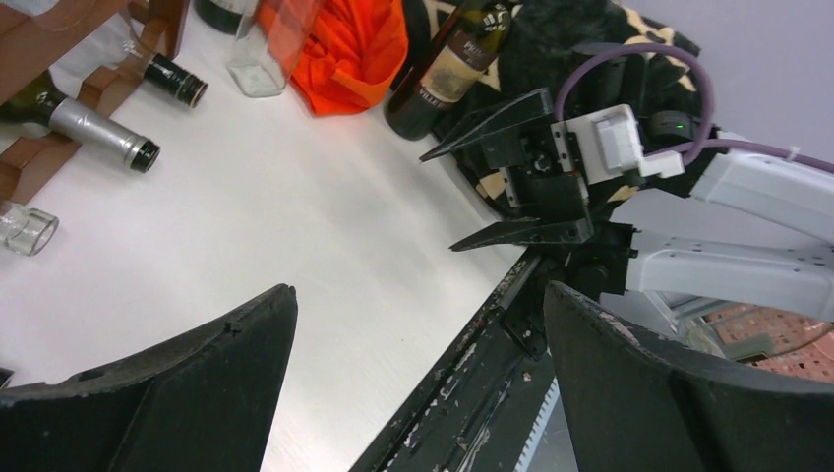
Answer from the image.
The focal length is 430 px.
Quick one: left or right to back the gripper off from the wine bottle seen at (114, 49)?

Right.

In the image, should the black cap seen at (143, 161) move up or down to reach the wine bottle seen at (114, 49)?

Up.

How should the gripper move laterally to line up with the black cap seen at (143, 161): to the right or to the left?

Left.

